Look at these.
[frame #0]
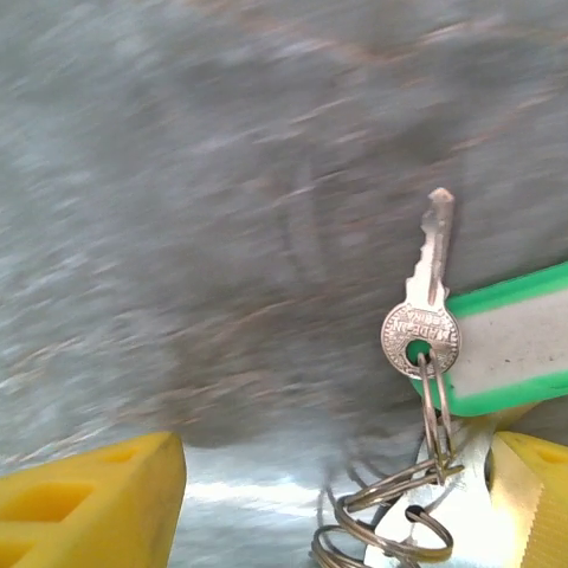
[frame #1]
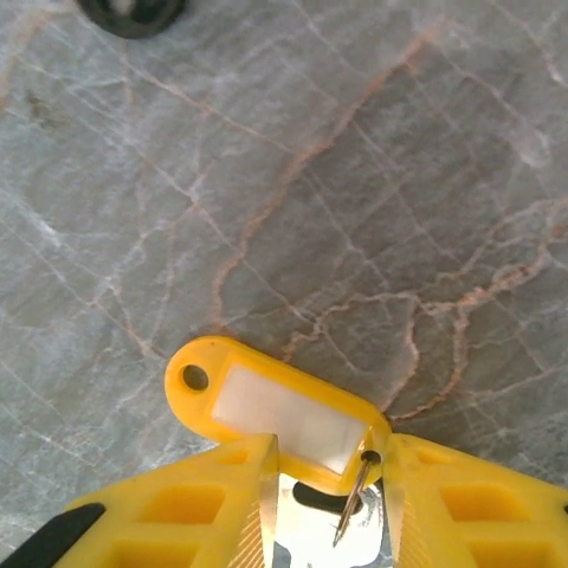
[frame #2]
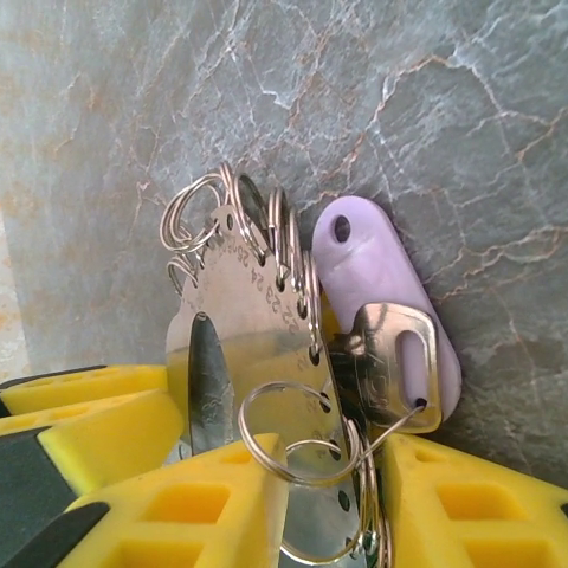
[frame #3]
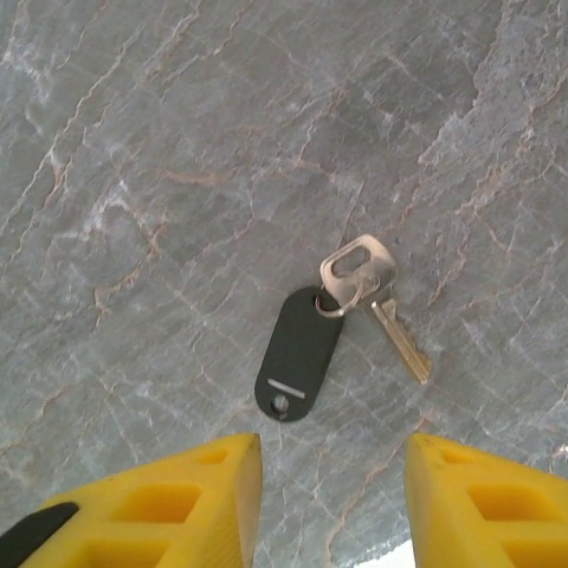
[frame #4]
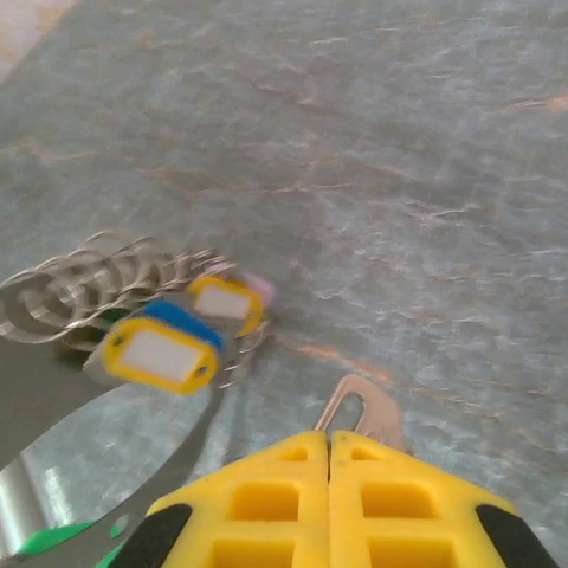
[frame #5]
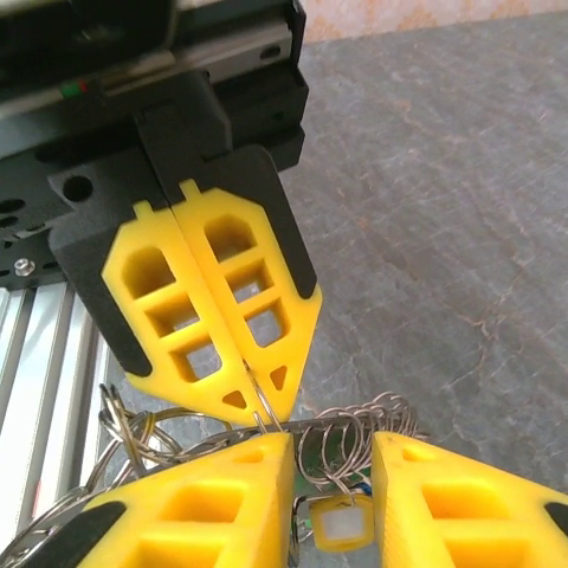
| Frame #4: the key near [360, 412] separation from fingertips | 13cm |
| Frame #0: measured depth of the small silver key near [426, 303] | 9cm |
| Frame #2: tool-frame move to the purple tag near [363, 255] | 1cm right, 4cm up, 2cm forward |
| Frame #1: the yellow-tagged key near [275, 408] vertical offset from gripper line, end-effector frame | 1cm up |
